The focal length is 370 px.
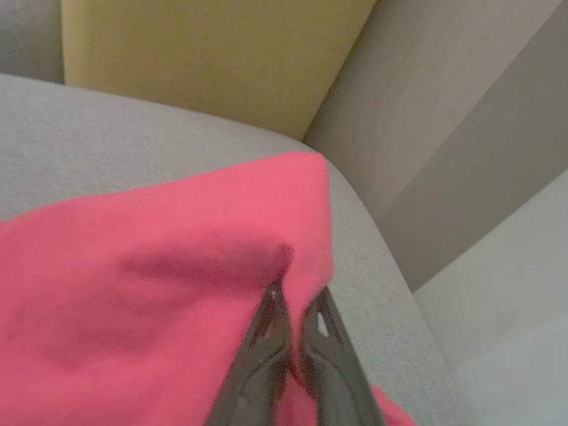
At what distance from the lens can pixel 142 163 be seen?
0.921ft

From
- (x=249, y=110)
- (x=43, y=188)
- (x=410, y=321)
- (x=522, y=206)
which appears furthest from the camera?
(x=522, y=206)

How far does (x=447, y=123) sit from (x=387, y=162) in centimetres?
8.2

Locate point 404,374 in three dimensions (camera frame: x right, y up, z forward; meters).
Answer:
(0.084, -0.111, 0.240)

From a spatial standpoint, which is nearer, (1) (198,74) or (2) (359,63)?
(1) (198,74)

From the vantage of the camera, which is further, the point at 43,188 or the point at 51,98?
the point at 51,98

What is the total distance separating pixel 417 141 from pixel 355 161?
95 millimetres

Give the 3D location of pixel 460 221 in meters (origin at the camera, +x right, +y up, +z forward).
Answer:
(0.247, -0.012, 0.510)

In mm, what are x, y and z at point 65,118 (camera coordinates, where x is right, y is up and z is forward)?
(-163, 70, 286)

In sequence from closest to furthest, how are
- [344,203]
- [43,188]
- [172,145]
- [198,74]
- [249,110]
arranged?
[43,188]
[172,145]
[344,203]
[198,74]
[249,110]

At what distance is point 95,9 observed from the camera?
0.369 metres

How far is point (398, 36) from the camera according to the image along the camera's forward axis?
0.429 metres

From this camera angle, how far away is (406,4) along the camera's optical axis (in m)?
0.420

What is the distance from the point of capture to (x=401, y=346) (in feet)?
0.851

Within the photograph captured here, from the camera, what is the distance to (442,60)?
38.1cm

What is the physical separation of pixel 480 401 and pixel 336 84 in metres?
0.522

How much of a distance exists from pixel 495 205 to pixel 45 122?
1.710 ft

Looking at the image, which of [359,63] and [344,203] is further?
[359,63]

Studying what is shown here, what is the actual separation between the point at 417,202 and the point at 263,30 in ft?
0.837

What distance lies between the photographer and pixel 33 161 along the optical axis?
0.782 ft

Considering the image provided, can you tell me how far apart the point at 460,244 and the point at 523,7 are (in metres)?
0.347

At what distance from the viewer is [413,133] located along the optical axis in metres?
0.407

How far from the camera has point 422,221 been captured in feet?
1.567
